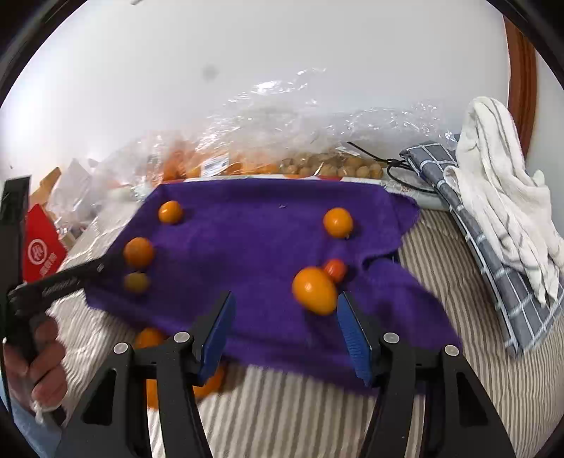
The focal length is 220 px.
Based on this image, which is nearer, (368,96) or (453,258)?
(453,258)

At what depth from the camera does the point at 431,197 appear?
24.2 cm

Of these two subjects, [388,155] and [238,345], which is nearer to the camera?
[238,345]

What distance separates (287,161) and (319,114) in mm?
92

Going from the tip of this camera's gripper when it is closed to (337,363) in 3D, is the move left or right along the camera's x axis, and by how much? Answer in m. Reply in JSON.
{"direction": "right", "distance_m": 0.030}

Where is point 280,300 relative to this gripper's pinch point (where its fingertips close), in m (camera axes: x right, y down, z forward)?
(-0.006, 0.017, 0.057)

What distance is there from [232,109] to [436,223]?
1.250ft

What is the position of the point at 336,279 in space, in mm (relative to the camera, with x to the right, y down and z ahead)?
(42, 34, 178)

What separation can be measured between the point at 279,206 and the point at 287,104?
0.18m

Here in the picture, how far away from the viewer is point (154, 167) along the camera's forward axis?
33.6cm

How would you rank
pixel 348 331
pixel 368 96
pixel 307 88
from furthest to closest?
pixel 368 96, pixel 307 88, pixel 348 331

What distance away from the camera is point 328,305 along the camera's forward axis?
16.0 centimetres

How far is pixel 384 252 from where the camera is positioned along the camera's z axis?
0.17 m

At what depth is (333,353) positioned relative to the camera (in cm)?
12.0

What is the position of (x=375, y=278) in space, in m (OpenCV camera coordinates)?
(0.074, 0.032, 0.167)

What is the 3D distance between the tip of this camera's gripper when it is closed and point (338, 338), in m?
0.06

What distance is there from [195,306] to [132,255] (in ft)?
0.35

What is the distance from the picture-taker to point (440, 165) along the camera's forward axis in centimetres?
22.7

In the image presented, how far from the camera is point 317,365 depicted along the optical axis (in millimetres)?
118

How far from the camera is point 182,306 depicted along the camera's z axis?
0.19 meters

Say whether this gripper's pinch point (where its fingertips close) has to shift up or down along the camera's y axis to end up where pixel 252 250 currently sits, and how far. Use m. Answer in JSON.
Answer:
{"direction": "up", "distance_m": 0.025}

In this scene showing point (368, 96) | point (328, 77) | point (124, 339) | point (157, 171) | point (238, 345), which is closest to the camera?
point (238, 345)

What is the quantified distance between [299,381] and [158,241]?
24.3 centimetres

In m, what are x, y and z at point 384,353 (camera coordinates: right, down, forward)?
(0.038, 0.044, 0.069)

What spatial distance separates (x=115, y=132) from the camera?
40.1 centimetres

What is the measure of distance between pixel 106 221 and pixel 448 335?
54.5 cm

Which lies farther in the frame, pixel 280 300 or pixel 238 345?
pixel 280 300
